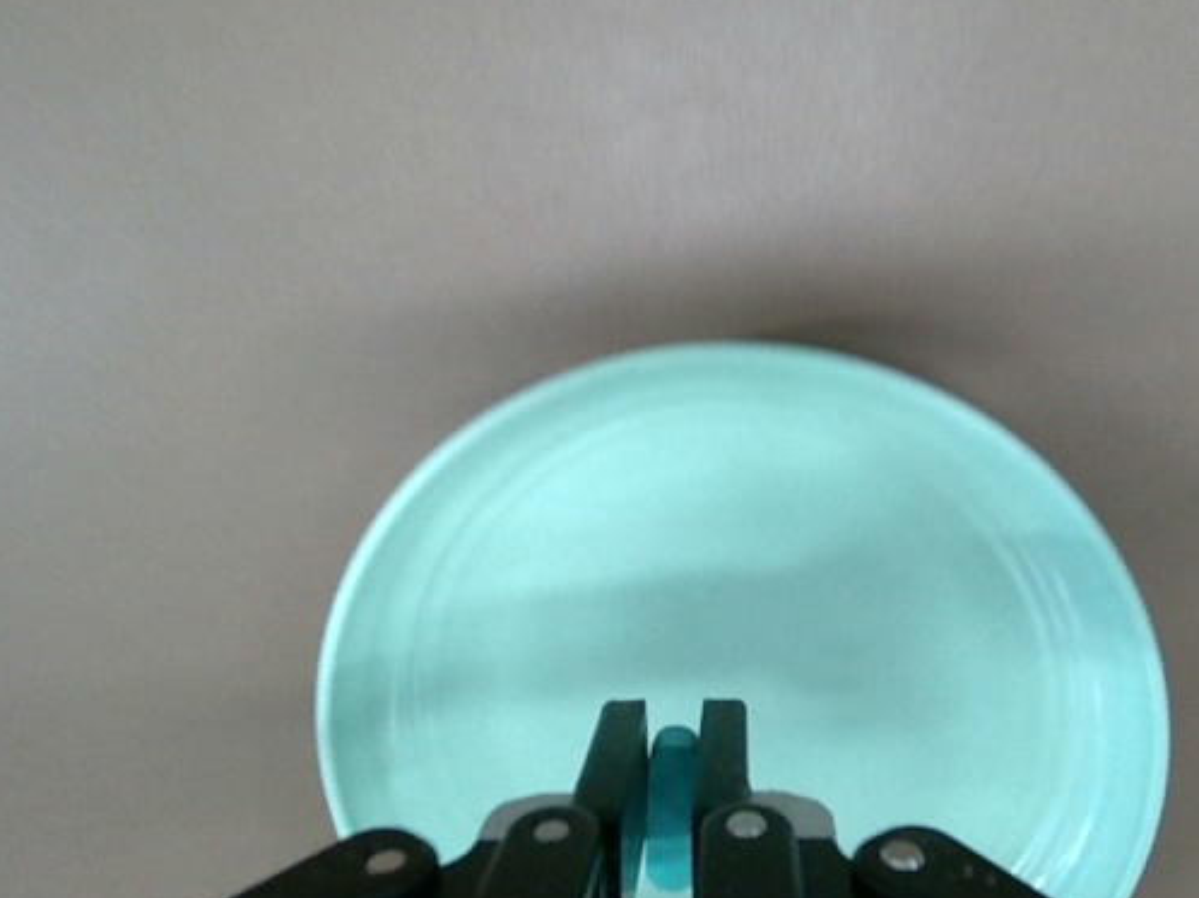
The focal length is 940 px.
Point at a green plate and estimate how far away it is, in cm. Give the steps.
Pixel: (778, 526)
Edges: (349, 572), (1158, 658)
Apparent size = √((1158 - 349)² + (658 - 572)²) = 814 px
Real size ≈ 18.4 cm
Distance = focal length × real size / apparent size = 940 × 18.4 / 814 = 21.2 cm
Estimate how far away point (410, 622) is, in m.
0.227
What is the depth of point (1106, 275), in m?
0.220
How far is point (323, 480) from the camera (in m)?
0.239
